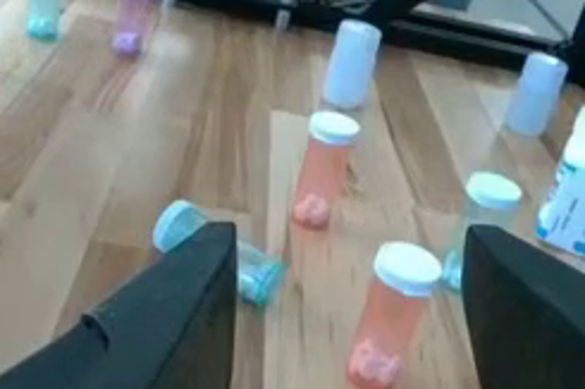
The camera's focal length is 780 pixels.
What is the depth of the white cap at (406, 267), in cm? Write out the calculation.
Actual size ≈ 2.5 cm
Edge pixels: (377, 253), (435, 282)
Size in pixels = √((435 - 377)² + (282 - 253)²) = 65 px
Distance from the camera = focal length × actual size / size in pixels = 780 × 2.5 / 65 = 30.0 cm
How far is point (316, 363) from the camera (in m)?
0.338
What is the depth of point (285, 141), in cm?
52.2
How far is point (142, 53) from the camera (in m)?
0.598
